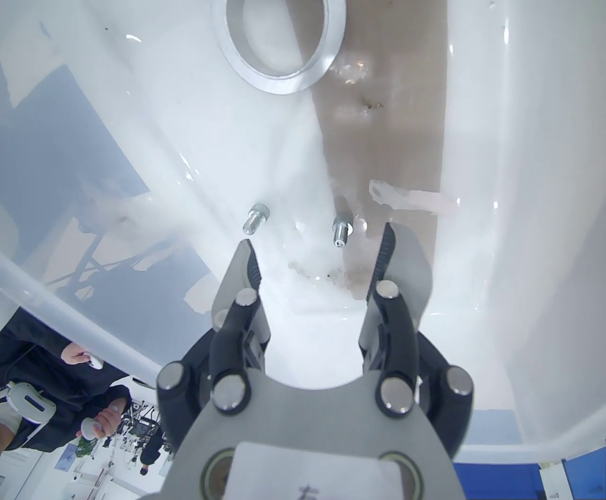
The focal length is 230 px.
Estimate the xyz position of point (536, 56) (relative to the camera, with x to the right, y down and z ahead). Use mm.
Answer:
(91, -72, 84)

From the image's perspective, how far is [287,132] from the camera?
11.8 centimetres

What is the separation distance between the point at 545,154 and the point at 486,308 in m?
0.13

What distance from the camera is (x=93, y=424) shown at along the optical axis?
70.9 cm

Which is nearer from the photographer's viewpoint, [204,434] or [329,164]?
[204,434]

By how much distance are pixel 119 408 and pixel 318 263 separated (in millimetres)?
1253

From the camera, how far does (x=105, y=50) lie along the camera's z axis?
0.329ft

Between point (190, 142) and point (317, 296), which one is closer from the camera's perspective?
point (190, 142)

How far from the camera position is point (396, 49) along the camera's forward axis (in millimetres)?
91

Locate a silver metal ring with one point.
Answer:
(284, 43)

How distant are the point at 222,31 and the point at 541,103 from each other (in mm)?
139

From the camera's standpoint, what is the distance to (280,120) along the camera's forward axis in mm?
115

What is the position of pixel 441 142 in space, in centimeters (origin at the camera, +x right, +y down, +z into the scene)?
(6.4, -4.6, 11.1)

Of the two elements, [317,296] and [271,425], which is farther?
[317,296]

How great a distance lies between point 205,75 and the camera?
105mm

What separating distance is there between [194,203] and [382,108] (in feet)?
0.43

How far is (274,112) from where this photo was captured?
113 millimetres

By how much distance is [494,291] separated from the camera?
17.1cm
